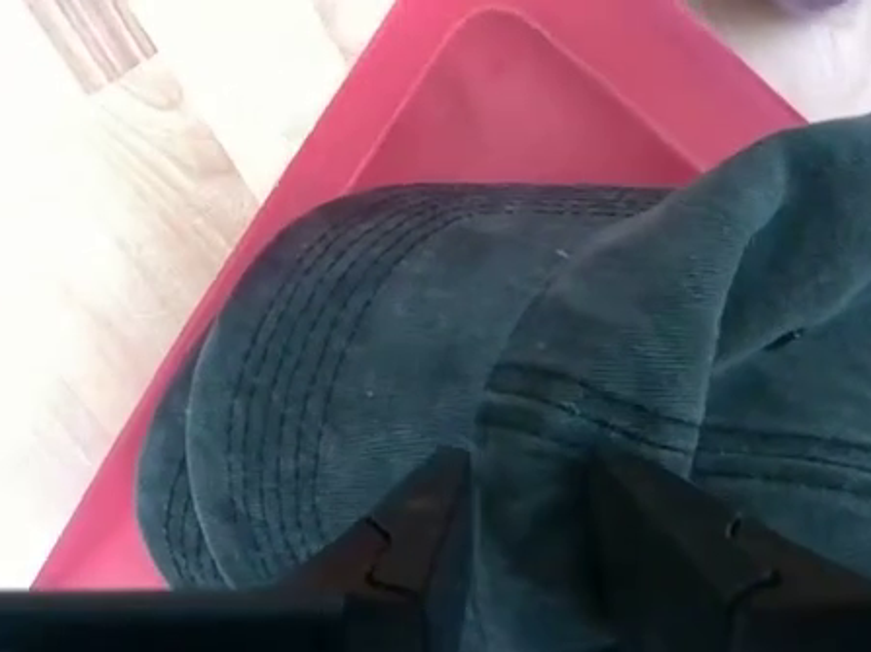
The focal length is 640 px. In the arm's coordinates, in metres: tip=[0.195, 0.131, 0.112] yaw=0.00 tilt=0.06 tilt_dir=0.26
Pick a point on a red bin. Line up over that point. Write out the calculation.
Red bin: pixel (486, 80)
Spot straight below the gripper: (533, 463)
Gap right in the image ≈ 0.001 m
Gap up in the image ≈ 0.069 m
Image right, in the arm's axes = (cos(yaw), sin(yaw)) = (cos(0.00), sin(0.00)) = (1.000, 0.000)
Image up, in the arm's axes = (-sin(yaw), cos(yaw)) = (0.000, 1.000)
Move = gap right × image right + gap up × image up = 0.001 × (1.000, 0.000) + 0.069 × (0.000, 1.000) = (0.001, 0.069) m
Target = tip + move = (0.195, 0.131) + (0.001, 0.069) = (0.196, 0.200) m
Length of the move = √(0.001² + 0.069²) = 0.069 m
Lined up before moving (within 0.02 m)? 0.069 ≥ 0.02, so no
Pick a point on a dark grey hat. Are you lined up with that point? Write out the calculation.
Dark grey hat: pixel (622, 331)
Spot straight below the gripper: (533, 463)
Gap right in the image ≈ 0.012 m
Gap up in the image ≈ 0.025 m
Image right, in the arm's axes = (cos(yaw), sin(yaw)) = (cos(0.00), sin(0.00)) = (1.000, 0.000)
Image up, in the arm's axes = (-sin(yaw), cos(yaw)) = (0.000, 1.000)
Move = gap right × image right + gap up × image up = 0.012 × (1.000, 0.000) + 0.025 × (0.000, 1.000) = (0.012, 0.025) m
Target = tip + move = (0.195, 0.131) + (0.012, 0.025) = (0.207, 0.156) m
Length of the move = √(0.012² + 0.025²) = 0.028 m
Lined up (within 0.02 m)? 0.028 ≥ 0.02, so no
